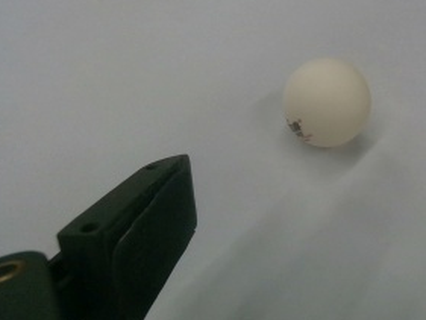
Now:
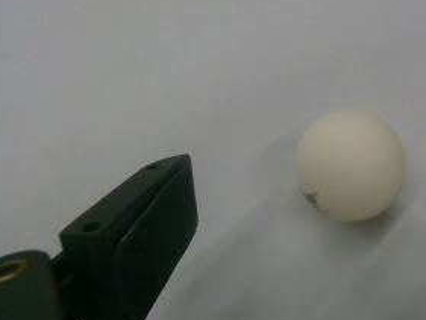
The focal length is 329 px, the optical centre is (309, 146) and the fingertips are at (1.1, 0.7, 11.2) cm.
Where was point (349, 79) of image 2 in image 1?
[329, 46]
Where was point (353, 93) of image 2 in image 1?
[333, 57]
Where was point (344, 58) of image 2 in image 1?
[325, 30]
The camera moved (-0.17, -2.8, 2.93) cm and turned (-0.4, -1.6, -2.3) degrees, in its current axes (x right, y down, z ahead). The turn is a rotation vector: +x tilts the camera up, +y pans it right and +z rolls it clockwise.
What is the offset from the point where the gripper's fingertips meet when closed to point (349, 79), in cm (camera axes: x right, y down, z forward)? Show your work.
In image 1: (329, 46)
Lens distortion: small
Corrected for the turn = (329, 46) rotated by (0.4, 1.6, 2.3) degrees = (342, 44)
Parallax in y = 44 - 79 = -35 px
Pixels from centre = 44 - 146 = -102 px
Depth = (focal length * move down - pixels from centre * move ahead) / parallax = (329 * (-2.8) - (-102) * 2.93) / (-35) = (-921.2 - (-298.86)) / (-35) = -622.34 / (-35) = 17.8 cm
Right of the camera = (x - centre x) * depth / focal length = (349 - 309) * 17.8 / 329 = 2.2 cm
Down from the camera = (y - centre y) * depth / focal length = (79 - 146) * 17.8 / 329 = -3.6 cm
From the fingertips = (right, down, depth) - fingertips = (2.2, -3.6, 17.8) - (1.1, 0.7, 11.2) = (1.1, -4.3, 6.6) cm
Between the fingers? no
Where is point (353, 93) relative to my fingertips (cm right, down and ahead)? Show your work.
In image 1: (333, 57)
Lens distortion: small
Corrected for the turn = (333, 57) rotated by (0.4, 1.6, 2.3) degrees = (346, 56)
Parallax in y = 56 - 93 = -37 px
Pixels from centre = 56 - 146 = -90 px
Depth = (focal length * move down - pixels from centre * move ahead) / parallax = (329 * (-2.8) - (-90) * 2.93) / (-37) = (-921.2 - (-263.7)) / (-37) = -657.5 / (-37) = 17.8 cm
Right of the camera = (x - centre x) * depth / focal length = (353 - 309) * 17.8 / 329 = 2.4 cm
Down from the camera = (y - centre y) * depth / focal length = (93 - 146) * 17.8 / 329 = -2.9 cm
From the fingertips = (right, down, depth) - fingertips = (2.4, -2.9, 17.8) - (1.1, 0.7, 11.2) = (1.3, -3.6, 6.6) cm
Between the fingers? no
